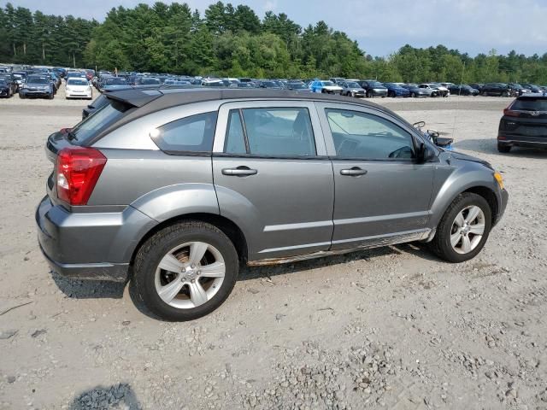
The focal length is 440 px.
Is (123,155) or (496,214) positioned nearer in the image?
(123,155)

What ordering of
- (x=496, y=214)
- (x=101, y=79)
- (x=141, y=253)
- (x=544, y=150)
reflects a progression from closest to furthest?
(x=141, y=253), (x=496, y=214), (x=544, y=150), (x=101, y=79)

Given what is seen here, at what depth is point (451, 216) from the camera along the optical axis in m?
4.49

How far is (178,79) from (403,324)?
160ft

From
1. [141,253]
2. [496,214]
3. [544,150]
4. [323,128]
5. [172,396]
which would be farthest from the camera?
[544,150]

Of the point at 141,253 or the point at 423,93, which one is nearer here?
the point at 141,253

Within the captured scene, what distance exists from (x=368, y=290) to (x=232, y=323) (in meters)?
1.34

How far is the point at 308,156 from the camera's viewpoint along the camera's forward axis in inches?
145

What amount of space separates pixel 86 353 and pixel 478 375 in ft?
8.73

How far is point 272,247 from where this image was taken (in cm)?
365

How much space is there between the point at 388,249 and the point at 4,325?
3.76m

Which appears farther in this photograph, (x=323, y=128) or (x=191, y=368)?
(x=323, y=128)

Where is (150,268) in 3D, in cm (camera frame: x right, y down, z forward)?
(-89, 46, 321)

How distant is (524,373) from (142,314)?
2.81m

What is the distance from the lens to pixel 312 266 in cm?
448

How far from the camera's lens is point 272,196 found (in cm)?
351

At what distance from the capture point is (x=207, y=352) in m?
3.11

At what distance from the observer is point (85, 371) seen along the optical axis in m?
2.87

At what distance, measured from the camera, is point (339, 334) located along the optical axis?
337 centimetres

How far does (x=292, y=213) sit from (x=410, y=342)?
4.39ft

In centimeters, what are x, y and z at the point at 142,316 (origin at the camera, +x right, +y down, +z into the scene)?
(-105, 89, 352)

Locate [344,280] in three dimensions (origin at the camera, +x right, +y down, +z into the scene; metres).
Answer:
(0.68, 0.72, 4.22)

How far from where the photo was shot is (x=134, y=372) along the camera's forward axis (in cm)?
288
